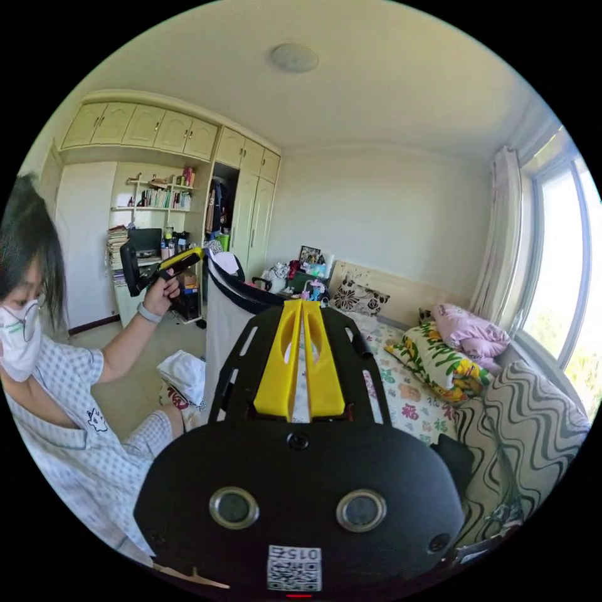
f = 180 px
bed (x, y): x=407, y=395
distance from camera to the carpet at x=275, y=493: Not in view
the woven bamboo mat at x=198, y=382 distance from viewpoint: Not visible
depth at point x=398, y=261: 189 cm
